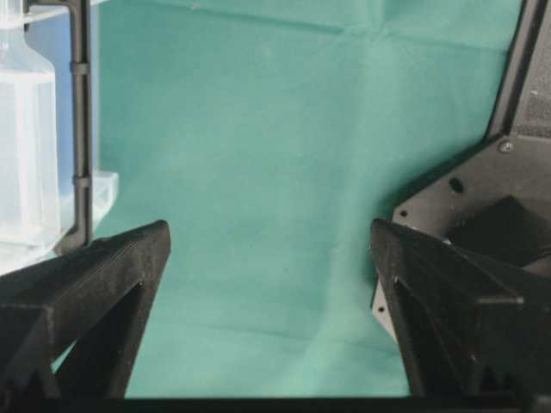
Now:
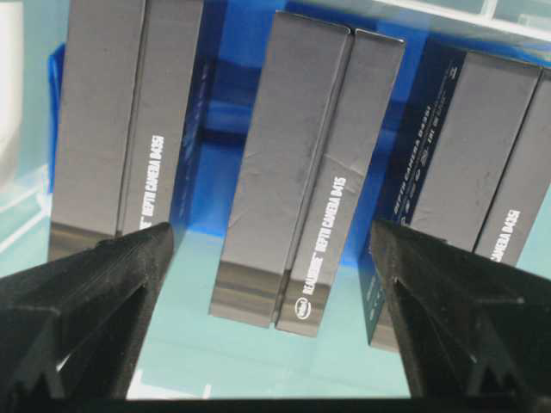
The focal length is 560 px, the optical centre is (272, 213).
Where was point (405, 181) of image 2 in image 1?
out of view
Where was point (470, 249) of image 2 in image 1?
out of view
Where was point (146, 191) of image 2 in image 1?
out of view
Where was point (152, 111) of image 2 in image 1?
out of view
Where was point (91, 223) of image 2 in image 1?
out of view
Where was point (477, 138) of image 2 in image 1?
out of view
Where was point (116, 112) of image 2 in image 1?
out of view
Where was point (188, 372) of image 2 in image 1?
out of view
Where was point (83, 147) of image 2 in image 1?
out of view
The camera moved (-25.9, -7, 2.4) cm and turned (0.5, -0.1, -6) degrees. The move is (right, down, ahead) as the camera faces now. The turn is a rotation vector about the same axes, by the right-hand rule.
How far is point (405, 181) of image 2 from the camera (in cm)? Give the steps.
In image 1: out of view, so can't triangulate
Estimated depth ≈ 27.8 cm
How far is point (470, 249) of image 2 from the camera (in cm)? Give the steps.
In image 1: out of view, so can't triangulate
Estimated depth ≈ 25.3 cm
